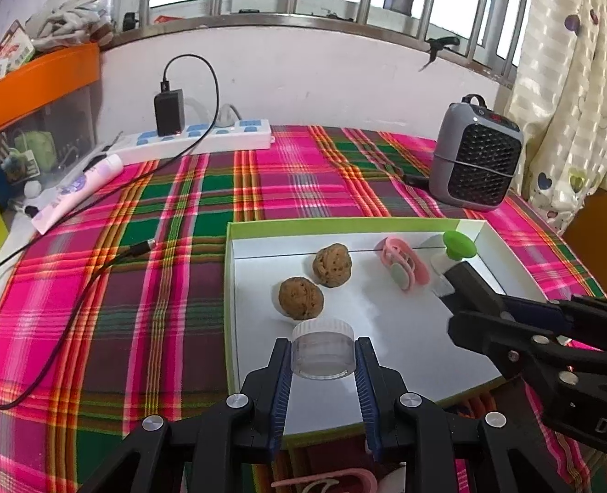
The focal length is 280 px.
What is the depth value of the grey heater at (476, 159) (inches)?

10.5

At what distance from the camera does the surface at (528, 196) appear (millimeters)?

603

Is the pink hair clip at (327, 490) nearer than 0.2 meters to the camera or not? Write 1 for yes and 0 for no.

1

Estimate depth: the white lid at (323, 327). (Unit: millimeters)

108

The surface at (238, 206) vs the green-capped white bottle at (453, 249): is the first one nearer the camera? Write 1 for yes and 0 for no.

0

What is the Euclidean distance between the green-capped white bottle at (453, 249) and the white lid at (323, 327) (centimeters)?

15.1

